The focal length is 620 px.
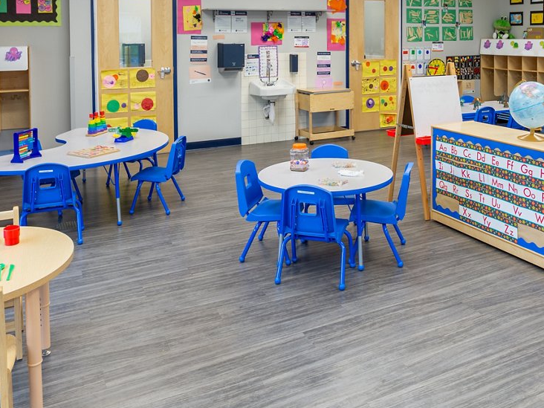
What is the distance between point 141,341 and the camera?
12.1ft

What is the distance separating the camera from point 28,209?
5283 mm

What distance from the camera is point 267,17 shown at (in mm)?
9515

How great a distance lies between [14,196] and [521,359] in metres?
5.63

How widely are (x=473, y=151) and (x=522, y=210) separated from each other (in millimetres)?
666

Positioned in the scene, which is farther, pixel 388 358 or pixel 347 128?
pixel 347 128

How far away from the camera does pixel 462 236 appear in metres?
5.21

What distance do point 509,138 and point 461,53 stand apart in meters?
7.25

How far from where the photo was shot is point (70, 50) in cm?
860

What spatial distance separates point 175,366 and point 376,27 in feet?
27.2

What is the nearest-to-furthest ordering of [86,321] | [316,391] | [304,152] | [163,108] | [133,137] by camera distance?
[316,391] → [86,321] → [304,152] → [133,137] → [163,108]

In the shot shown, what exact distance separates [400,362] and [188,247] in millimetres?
2436

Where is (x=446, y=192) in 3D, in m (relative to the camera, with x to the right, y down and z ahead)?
(1.55, -0.10, 5.43)

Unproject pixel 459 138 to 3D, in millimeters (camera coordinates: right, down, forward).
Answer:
(1565, -544, 5062)

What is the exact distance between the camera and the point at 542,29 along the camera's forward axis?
34.3 feet

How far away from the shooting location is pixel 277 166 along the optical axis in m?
5.24

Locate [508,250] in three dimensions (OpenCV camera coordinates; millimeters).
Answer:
(1830, 360, 4694)

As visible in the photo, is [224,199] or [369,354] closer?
[369,354]

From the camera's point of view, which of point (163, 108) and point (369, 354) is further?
point (163, 108)

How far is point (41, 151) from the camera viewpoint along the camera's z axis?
20.0 ft

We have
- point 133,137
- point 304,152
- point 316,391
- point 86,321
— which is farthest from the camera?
point 133,137

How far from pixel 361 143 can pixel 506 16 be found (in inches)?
173

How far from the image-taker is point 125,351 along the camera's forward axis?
360cm
